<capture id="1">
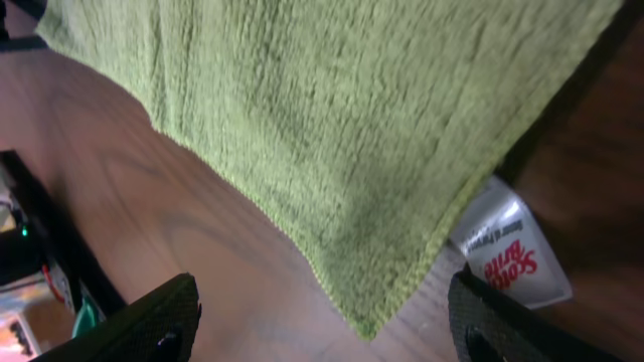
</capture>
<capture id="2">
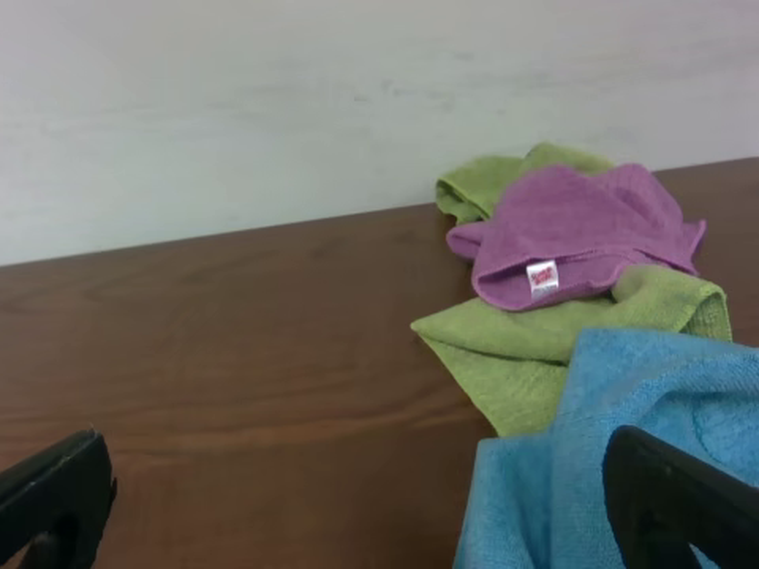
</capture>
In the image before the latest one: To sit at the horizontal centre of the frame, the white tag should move left.
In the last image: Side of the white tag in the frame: right.
